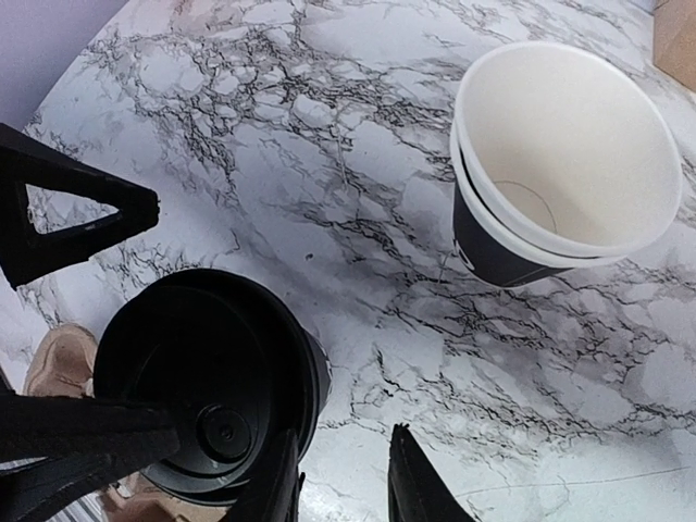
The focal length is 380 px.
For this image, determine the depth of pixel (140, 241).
26.9 centimetres
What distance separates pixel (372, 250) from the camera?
23.7 centimetres
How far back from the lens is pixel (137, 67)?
33.2 centimetres
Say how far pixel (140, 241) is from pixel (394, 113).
21.9 centimetres
